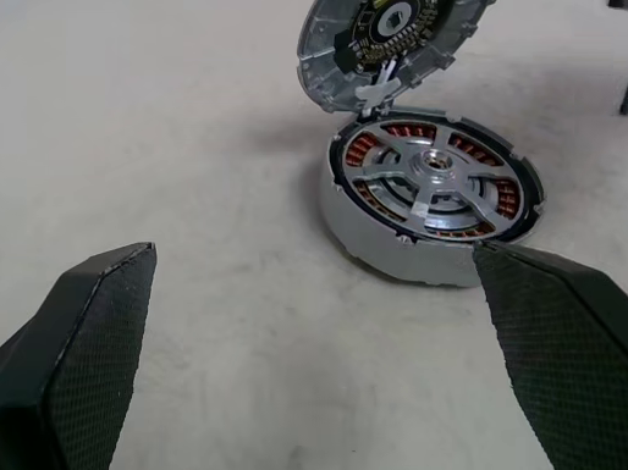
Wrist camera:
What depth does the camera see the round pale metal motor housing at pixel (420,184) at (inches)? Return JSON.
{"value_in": 7}
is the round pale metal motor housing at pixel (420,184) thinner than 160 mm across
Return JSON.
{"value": true}
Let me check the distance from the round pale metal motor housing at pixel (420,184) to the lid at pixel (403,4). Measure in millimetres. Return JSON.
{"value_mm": 62}
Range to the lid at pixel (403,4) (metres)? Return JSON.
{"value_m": 0.16}
